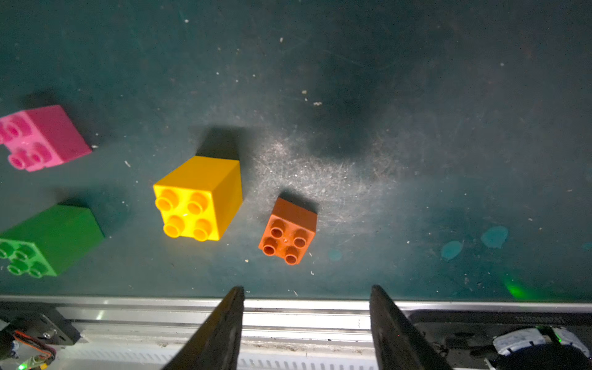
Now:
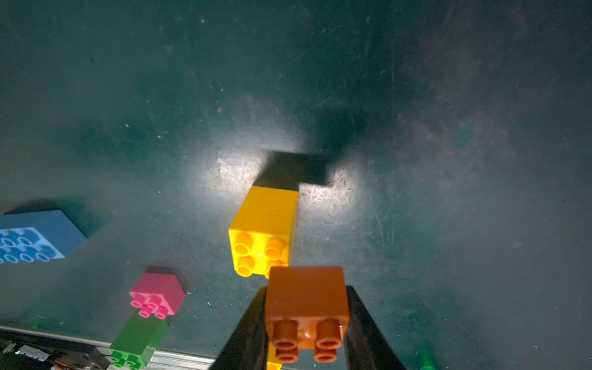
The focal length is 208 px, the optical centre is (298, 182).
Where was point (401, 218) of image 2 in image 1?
out of view
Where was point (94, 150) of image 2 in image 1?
out of view
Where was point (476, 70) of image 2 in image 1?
out of view
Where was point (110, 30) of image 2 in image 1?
out of view
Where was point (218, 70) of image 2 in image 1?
out of view
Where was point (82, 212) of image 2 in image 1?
out of view
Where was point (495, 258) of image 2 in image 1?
out of view
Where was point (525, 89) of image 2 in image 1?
out of view
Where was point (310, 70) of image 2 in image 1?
out of view
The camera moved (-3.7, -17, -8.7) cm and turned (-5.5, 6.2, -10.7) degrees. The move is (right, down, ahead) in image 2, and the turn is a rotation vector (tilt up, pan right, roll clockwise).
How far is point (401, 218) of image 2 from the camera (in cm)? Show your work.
In image 1: out of view, so can't triangulate
Depth by eye ≈ 14.1 cm
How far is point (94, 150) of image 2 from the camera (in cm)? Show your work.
In image 1: out of view, so can't triangulate
Depth by eye ≈ 14.1 cm
